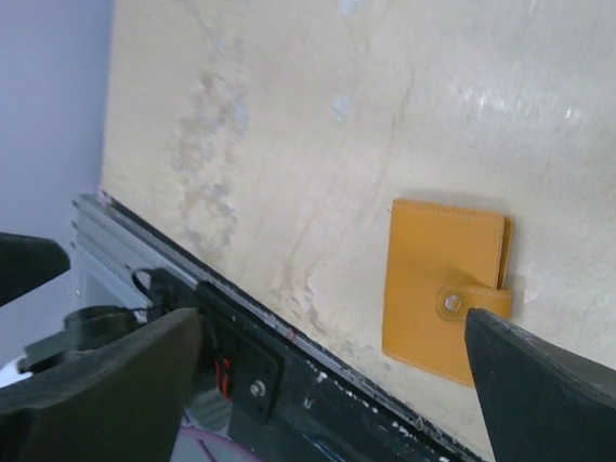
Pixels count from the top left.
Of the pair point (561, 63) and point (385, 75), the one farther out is point (385, 75).
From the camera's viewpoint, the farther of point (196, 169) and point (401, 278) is point (196, 169).
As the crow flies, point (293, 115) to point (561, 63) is 19 cm.
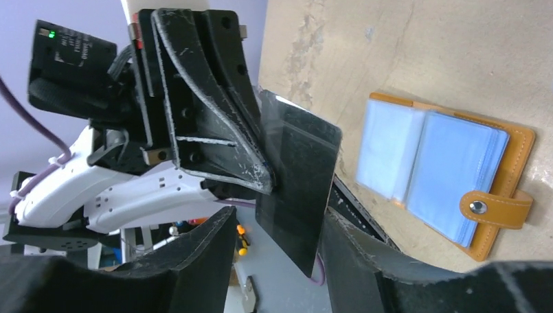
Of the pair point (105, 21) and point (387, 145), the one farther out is point (105, 21).
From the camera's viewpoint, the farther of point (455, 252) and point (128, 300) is point (455, 252).
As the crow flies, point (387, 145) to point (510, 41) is 12 cm.
